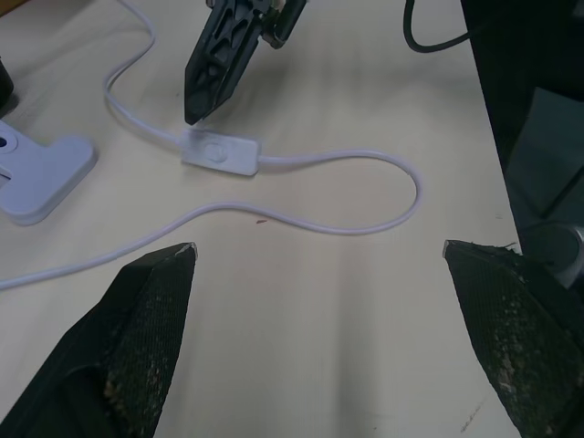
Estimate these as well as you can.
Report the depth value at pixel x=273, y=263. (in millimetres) 217 millimetres
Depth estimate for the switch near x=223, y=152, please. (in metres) 0.245 metres
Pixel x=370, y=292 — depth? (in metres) 0.209 metres
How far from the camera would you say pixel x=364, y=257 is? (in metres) 0.222 metres
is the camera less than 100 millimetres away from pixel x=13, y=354 no
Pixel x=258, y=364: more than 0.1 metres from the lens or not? yes
